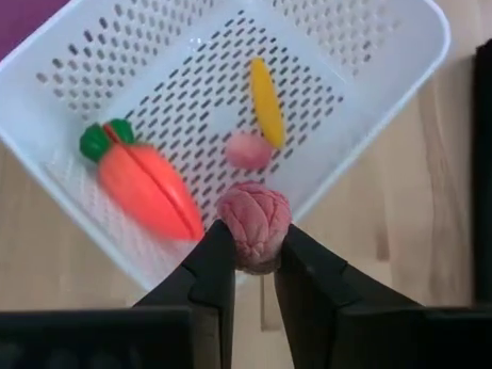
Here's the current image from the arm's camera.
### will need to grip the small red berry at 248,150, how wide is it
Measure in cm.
2.9 centimetres

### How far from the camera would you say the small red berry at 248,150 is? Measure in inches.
8.9 inches

